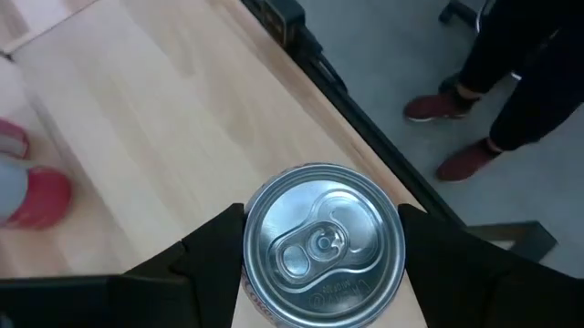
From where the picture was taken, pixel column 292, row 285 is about 4.0in away.
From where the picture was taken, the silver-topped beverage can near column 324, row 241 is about 4.1in away.
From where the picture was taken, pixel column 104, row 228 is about 11.6in away.
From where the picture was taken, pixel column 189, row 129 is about 11.0in away.
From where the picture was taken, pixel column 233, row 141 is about 10.9in away.
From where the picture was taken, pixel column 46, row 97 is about 11.4in away.
